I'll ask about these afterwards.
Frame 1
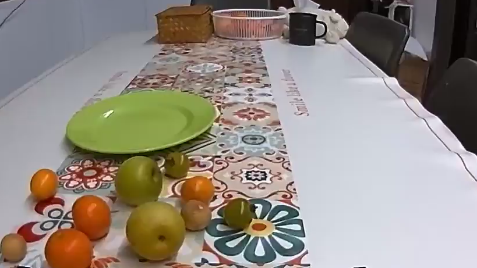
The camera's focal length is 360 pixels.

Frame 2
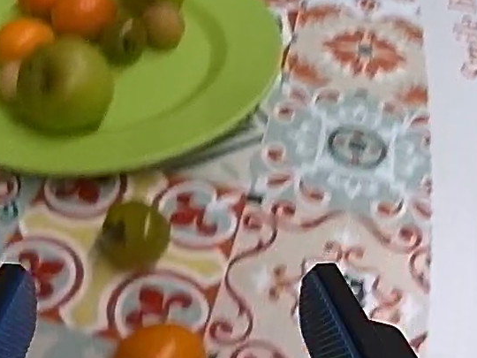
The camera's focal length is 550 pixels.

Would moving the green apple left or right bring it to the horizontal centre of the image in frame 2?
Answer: right
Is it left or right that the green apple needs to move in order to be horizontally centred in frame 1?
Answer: right
